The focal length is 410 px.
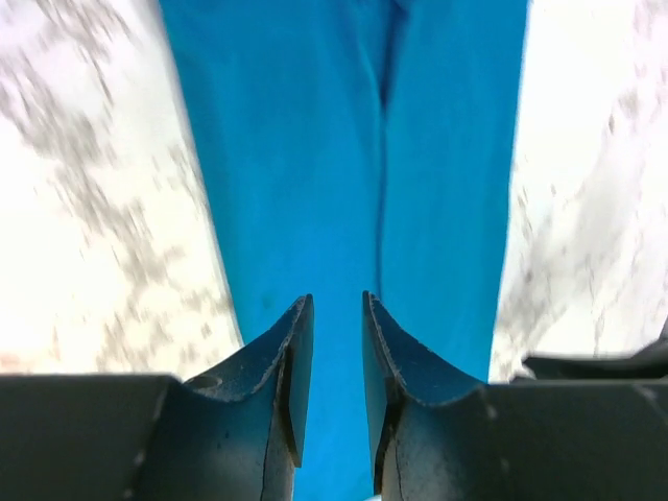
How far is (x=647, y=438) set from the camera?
0.031 m

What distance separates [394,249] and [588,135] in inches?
8.20

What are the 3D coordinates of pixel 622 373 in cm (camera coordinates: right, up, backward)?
(22.2, -9.5, -31.8)

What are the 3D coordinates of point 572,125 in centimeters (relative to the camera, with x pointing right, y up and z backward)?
(18.9, 10.3, -32.9)

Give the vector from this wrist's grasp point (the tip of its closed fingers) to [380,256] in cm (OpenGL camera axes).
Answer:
(2.9, 1.6, -13.1)

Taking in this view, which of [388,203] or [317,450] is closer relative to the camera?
[388,203]

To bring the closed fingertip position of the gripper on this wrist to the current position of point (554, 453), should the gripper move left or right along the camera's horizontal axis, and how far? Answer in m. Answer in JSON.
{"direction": "right", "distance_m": 0.018}

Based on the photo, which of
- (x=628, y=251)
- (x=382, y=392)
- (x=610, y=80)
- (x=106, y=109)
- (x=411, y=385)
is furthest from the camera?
(x=628, y=251)

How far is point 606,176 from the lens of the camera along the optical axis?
38.3cm

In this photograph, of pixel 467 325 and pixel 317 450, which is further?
pixel 467 325

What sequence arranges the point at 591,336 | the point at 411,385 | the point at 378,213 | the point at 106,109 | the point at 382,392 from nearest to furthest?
the point at 411,385 < the point at 382,392 < the point at 106,109 < the point at 378,213 < the point at 591,336

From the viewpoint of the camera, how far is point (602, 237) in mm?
425

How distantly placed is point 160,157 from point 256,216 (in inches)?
2.26

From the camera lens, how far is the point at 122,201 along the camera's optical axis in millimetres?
191

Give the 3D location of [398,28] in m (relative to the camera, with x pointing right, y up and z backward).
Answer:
(0.032, 0.122, -0.222)

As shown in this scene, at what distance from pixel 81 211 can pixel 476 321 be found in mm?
312

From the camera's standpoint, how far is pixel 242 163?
8.29 inches

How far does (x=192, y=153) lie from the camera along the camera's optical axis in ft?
0.649

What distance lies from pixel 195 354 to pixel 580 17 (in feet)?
1.137

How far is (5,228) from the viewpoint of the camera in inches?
6.79

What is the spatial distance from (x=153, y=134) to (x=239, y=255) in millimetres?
77

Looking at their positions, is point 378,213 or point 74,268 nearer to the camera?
point 74,268

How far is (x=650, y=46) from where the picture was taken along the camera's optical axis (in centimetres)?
33.9

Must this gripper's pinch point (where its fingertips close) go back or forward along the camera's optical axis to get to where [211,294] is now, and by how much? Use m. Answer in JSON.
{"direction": "forward", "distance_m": 0.083}

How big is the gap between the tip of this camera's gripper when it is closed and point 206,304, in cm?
11.2

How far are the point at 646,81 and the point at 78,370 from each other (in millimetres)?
480

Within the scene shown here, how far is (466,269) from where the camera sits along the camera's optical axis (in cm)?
33.0
